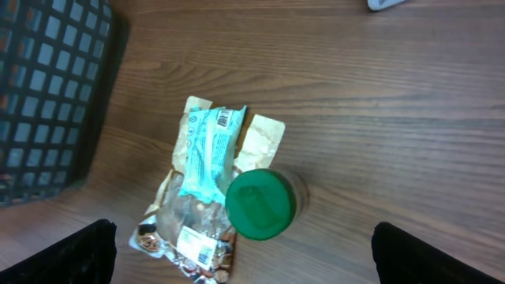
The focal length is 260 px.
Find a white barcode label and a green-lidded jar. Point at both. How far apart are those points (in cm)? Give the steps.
White barcode label: pixel (197, 244), depth ≈ 31.2 cm
Green-lidded jar: pixel (267, 196), depth ≈ 23.5 cm
Gap in the image plane ≈ 11.0 cm
Depth gap = 31.2 - 23.5 = 7.7 cm
Total distance = sqrt(gap in the image plane^2 + depth gap^2) = sqrt(11.0^2 + 7.7^2) = 13.4 cm
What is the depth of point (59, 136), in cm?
39.3
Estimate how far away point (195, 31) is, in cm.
39.5
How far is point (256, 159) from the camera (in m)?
0.325
